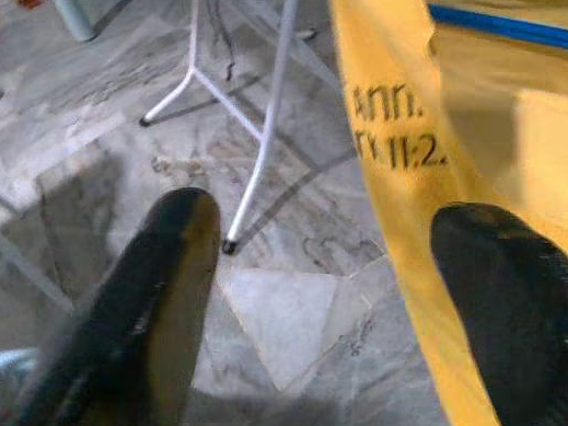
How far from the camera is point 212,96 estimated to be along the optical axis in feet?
4.048

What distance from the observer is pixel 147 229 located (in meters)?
0.080

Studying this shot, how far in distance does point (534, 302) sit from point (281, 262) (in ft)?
2.751

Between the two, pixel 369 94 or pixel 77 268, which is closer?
pixel 369 94

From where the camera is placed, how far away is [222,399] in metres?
0.784

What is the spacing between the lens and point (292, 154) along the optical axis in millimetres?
1054

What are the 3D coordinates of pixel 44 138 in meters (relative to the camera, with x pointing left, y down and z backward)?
(0.685, -0.214, -1.284)

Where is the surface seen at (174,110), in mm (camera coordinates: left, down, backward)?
(304, -286, -1234)

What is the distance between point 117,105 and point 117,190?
331 millimetres

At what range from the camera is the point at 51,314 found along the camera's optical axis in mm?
924

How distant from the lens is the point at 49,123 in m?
1.320

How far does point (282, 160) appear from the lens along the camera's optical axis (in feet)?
3.445

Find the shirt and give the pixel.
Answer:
[519, 151]

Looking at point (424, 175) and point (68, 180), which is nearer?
point (424, 175)

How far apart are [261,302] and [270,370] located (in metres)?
0.127

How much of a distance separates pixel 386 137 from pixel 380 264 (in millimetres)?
585

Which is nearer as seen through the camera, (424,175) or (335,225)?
(424,175)

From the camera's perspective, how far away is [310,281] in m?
0.860
